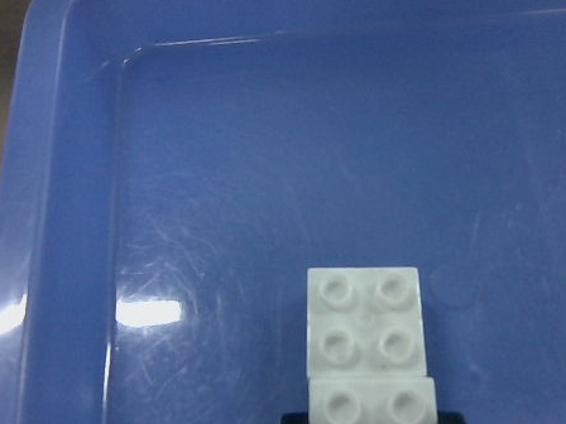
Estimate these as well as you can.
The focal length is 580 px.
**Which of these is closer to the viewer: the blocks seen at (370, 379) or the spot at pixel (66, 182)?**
blocks seen at (370, 379)

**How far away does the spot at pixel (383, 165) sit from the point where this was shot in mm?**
207

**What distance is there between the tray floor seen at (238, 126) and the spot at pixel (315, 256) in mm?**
61

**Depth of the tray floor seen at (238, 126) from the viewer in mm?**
221

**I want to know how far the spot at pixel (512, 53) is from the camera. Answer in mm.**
228

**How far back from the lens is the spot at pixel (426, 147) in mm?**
210

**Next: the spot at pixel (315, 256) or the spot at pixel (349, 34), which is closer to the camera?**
spot at pixel (315, 256)

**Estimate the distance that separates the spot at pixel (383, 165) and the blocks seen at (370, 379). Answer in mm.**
87

